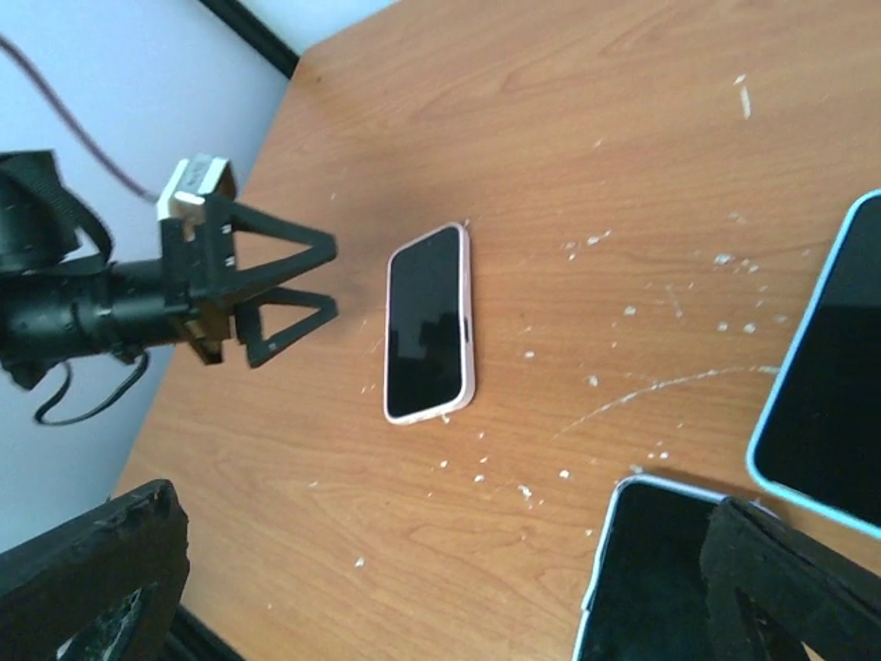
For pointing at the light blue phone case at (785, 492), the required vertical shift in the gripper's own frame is down.
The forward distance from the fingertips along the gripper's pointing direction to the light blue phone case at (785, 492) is 10.0 cm.
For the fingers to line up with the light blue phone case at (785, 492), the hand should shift 14.3 cm right.
